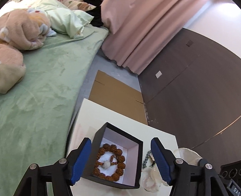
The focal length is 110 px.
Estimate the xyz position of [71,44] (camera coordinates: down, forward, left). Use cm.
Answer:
(-28.4, 47.5, 24.6)

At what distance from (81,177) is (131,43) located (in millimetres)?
1507

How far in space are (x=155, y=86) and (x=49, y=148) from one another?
129.5 cm

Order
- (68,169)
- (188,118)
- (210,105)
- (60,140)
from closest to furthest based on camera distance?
(68,169)
(60,140)
(210,105)
(188,118)

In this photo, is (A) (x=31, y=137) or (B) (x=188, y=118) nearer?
(A) (x=31, y=137)

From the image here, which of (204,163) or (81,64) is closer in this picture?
(204,163)

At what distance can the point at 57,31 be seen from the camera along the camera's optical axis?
461 mm

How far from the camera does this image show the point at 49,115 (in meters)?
0.205

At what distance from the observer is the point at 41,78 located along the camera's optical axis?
25.1 centimetres

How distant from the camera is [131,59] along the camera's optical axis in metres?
1.556

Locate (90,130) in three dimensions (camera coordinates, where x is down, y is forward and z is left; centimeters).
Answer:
(7.7, 24.5, 7.1)

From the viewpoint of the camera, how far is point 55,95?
0.813 ft

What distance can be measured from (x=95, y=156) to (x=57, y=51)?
1.396 feet

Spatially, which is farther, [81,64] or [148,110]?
[148,110]

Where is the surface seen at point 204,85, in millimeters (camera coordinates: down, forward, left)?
(-131, 716, -701)

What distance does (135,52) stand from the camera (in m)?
1.453

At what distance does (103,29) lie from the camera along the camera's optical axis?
1044 millimetres

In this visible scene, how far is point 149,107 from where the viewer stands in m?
1.250

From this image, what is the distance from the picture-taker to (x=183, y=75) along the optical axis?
3.175 feet

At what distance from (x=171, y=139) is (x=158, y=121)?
2.051 ft

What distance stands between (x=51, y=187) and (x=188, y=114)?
3.094 feet

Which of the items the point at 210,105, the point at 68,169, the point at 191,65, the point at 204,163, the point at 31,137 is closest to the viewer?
the point at 68,169

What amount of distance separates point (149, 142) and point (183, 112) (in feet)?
2.135
